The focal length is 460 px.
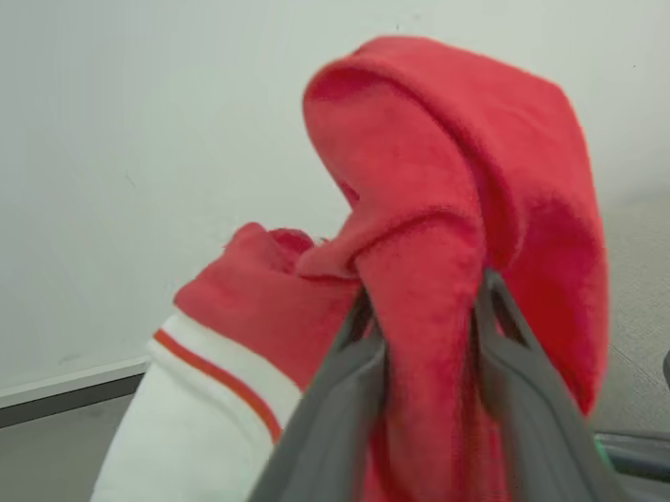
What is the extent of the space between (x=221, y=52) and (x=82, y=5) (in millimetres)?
151

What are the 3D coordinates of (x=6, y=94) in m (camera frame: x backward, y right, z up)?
(-0.564, -0.359, 0.174)

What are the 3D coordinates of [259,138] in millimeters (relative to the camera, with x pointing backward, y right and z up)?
(-690, -104, 163)

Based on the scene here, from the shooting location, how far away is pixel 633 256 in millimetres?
596

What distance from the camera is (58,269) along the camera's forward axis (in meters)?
0.676

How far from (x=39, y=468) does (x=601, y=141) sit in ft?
3.916

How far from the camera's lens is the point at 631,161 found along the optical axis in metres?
1.046

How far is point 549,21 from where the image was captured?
2.511 ft

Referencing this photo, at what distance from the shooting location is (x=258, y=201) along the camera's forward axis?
73.5cm

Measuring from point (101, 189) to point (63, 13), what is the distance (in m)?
0.207

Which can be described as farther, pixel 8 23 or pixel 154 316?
pixel 154 316

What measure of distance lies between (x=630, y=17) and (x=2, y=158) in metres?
1.063

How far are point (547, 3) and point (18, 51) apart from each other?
76.8cm

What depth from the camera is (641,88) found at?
93.3 cm

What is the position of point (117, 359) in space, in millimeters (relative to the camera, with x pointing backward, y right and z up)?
(-772, -326, -166)

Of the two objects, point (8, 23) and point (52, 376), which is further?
point (52, 376)

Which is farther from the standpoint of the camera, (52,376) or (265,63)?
(52,376)

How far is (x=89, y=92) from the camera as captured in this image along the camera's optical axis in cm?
59.1

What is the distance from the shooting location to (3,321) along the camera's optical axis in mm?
682

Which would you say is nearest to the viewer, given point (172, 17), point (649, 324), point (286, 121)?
point (649, 324)

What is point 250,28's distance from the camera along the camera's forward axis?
615 mm

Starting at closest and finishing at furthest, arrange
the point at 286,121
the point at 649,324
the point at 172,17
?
1. the point at 649,324
2. the point at 172,17
3. the point at 286,121

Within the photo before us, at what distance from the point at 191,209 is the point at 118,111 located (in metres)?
0.157
